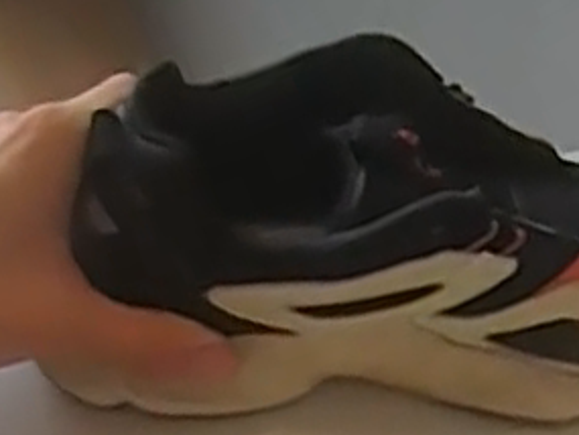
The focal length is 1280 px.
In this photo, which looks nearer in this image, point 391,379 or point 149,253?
point 149,253

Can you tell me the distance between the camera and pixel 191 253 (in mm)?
413

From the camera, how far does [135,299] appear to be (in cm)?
41.9

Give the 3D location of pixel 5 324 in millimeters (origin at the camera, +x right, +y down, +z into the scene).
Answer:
(-90, 34, 402)

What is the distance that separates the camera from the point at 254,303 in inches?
16.08

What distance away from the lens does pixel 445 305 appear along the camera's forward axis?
42.7cm

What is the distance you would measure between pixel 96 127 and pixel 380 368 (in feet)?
0.43

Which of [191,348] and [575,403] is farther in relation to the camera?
[575,403]

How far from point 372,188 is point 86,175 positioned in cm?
9.4

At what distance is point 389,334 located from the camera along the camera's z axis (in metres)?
0.44

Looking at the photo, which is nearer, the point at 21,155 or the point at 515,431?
the point at 21,155

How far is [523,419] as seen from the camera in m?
0.47

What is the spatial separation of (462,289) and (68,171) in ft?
0.44

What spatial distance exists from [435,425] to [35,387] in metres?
0.14

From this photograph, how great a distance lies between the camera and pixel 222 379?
1.450ft

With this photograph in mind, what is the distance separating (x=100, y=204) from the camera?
41.3cm

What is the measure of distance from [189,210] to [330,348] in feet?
0.25

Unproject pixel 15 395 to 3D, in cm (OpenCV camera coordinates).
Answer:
(-9.1, 5.9, 41.9)

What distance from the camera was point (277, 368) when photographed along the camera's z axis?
0.45 meters

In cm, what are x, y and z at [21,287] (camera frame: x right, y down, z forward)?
(-8.5, 2.2, 40.3)
